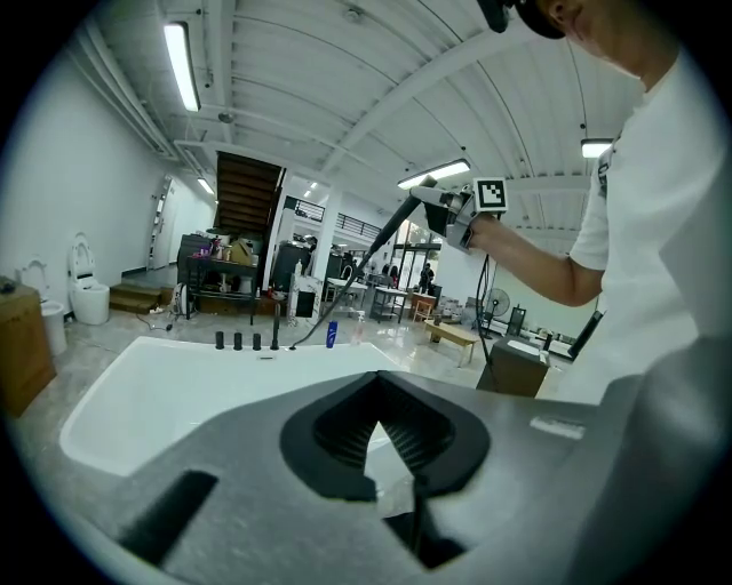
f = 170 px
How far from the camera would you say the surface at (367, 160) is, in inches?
I'd say 92.2 inches.
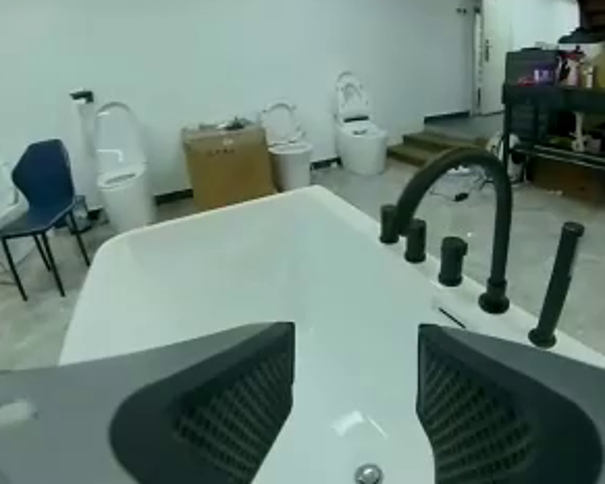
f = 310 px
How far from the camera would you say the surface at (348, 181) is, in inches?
I'd say 115.9 inches.
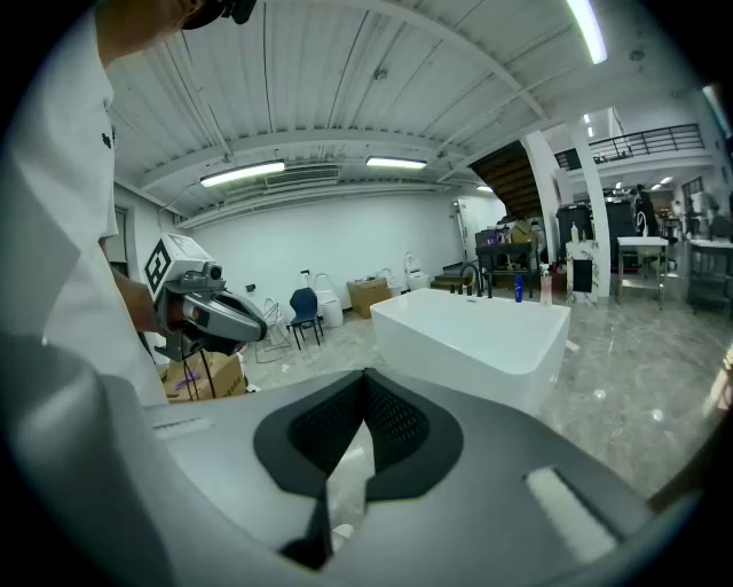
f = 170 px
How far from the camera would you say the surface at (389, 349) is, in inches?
I'd say 60.3 inches.
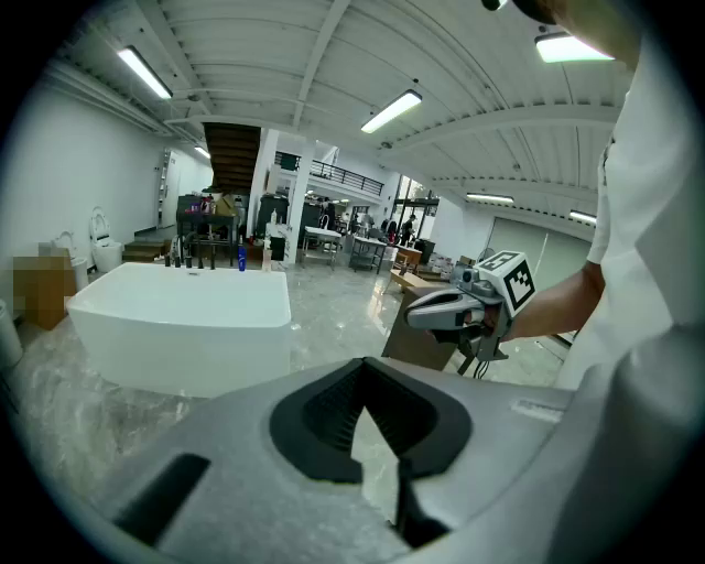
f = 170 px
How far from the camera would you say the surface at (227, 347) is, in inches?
I'd say 25.4 inches.
